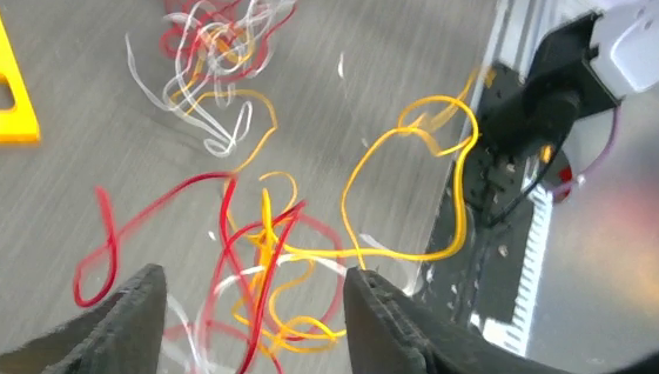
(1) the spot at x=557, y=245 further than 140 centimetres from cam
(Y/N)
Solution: N.
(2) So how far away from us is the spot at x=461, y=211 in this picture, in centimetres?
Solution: 53.5 centimetres.
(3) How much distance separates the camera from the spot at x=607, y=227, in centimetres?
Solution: 61.4 centimetres.
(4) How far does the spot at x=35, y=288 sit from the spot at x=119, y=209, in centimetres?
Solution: 8.6 centimetres.
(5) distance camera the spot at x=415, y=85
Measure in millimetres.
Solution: 576 millimetres.
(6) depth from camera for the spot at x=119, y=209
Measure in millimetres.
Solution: 392 millimetres.
